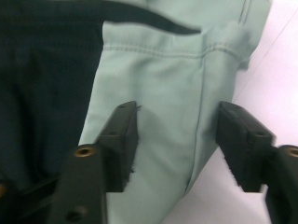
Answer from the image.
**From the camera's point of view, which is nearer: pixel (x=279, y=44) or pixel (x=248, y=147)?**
Pixel (x=248, y=147) is in front.

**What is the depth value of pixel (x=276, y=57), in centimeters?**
The camera is 18.0cm from pixel (x=276, y=57).

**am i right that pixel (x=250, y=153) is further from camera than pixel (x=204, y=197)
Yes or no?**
no

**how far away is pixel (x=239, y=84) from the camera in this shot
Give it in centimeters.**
Depth: 17.2cm.

